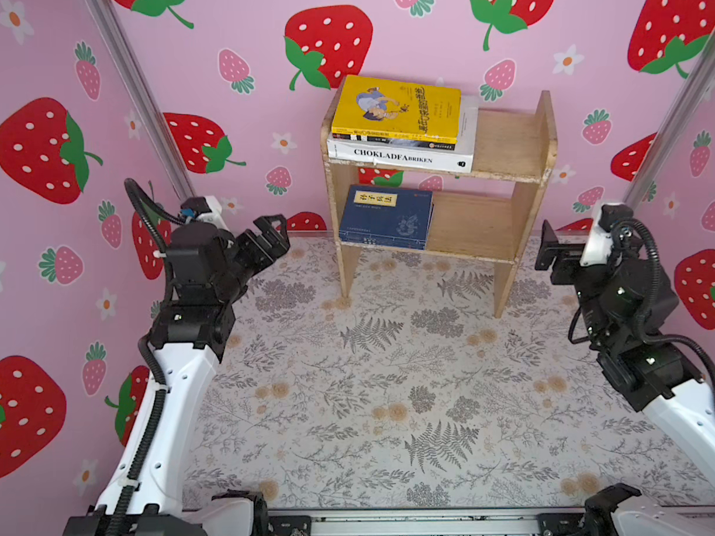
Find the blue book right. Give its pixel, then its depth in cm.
(395, 217), 91.3 cm
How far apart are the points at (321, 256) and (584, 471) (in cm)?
80.1
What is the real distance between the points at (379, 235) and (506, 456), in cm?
51.6
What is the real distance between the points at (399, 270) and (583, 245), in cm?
62.3
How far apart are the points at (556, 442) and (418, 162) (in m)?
0.62
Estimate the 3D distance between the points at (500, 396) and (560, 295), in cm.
34.2
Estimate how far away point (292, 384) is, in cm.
94.8
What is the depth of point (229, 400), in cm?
92.5
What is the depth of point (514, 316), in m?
1.06
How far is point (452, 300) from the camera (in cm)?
109.5
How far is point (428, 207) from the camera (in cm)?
91.5
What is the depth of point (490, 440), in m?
0.87
